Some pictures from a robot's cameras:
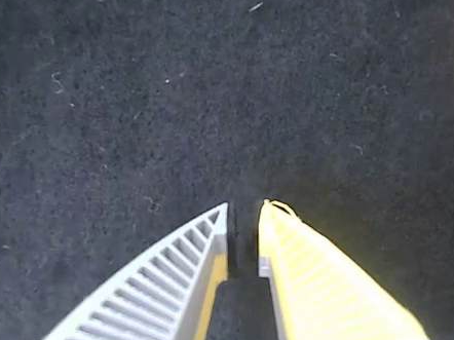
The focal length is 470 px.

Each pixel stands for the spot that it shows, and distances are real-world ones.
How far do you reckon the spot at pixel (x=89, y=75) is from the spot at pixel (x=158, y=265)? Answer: 6.5 cm.
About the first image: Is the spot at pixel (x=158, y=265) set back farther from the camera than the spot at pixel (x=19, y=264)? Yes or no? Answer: No.
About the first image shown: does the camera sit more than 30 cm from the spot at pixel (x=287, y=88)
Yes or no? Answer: No.
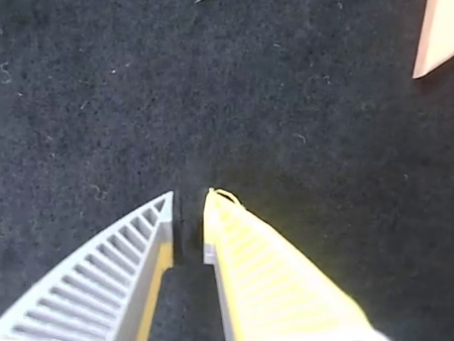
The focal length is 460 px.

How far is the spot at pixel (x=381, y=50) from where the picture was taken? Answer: 13.7 cm.
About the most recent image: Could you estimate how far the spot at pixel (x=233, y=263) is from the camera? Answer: 10.5 cm.
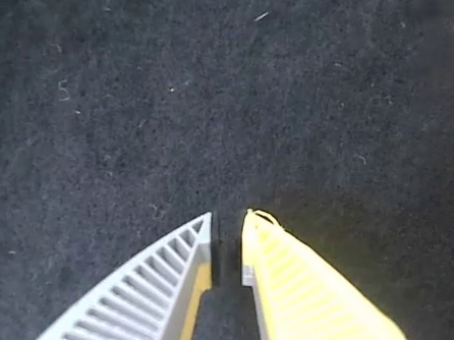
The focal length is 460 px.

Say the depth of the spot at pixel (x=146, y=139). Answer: 13.8 cm.
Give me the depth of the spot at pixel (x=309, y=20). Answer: 13.5 cm.
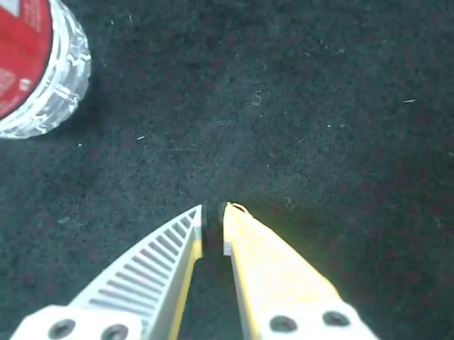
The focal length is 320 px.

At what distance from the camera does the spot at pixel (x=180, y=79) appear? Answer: 13.6 cm.
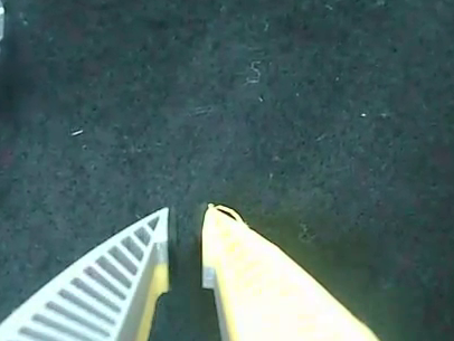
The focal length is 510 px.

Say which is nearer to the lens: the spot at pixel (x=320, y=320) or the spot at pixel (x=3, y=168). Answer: The spot at pixel (x=320, y=320).
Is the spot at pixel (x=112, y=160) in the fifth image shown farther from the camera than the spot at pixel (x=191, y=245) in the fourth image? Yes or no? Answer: Yes.
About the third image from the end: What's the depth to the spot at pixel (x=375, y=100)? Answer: 13.4 cm.
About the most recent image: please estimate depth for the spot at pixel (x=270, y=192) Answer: 14.0 cm.
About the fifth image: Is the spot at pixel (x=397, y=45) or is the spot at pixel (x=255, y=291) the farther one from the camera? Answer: The spot at pixel (x=397, y=45).
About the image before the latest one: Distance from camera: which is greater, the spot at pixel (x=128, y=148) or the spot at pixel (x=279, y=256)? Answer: The spot at pixel (x=128, y=148).
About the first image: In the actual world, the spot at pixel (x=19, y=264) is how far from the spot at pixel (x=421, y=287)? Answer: 11.8 cm.
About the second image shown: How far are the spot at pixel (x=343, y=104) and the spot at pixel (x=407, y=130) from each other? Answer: 2.0 cm.
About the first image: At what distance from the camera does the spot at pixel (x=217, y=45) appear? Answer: 13.7 cm.
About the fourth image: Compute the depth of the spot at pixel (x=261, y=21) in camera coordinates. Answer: 13.6 cm.
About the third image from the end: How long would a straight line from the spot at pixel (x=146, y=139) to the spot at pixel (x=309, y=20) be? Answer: 6.0 cm.
